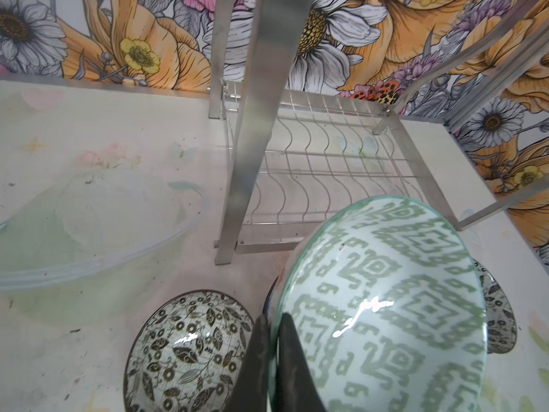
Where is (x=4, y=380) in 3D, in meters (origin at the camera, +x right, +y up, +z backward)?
(-0.248, -0.150, -0.217)

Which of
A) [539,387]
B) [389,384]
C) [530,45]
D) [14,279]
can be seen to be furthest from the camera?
[530,45]

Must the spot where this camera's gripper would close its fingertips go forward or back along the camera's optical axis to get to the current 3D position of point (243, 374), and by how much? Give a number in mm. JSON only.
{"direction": "back", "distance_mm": 29}

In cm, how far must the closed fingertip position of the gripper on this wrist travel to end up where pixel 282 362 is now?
2.5

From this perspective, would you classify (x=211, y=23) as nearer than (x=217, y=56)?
No

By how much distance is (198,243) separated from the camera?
1.054ft

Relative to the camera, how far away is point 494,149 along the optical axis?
62.8 cm

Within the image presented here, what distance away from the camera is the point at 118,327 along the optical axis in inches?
10.16

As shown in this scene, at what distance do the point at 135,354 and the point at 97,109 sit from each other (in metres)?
0.36

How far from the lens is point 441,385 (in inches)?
4.93

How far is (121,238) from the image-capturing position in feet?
0.98

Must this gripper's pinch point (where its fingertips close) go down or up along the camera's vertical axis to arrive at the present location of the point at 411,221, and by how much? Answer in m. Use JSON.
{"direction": "up", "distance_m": 0.040}

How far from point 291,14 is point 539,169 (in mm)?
781

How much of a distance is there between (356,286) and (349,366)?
43 mm

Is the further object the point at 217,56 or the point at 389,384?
the point at 217,56

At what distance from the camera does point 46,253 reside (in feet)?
0.89

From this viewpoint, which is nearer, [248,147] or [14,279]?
[248,147]

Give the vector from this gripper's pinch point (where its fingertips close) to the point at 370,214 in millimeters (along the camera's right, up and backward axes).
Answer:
(53, 44, -29)

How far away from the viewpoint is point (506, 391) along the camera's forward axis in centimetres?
34.1

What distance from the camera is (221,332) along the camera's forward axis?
270 millimetres

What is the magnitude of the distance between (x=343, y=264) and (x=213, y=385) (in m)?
0.21

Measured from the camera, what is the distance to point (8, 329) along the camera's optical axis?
0.23m

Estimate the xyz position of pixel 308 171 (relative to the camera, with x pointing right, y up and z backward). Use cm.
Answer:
(6.4, 6.1, -43.5)

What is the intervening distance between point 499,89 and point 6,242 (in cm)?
101.9

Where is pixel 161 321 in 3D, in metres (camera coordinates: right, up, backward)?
(-0.114, -0.107, -0.235)

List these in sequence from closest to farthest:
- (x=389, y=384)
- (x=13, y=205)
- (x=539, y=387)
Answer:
(x=389, y=384)
(x=13, y=205)
(x=539, y=387)

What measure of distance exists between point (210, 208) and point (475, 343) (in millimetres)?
311
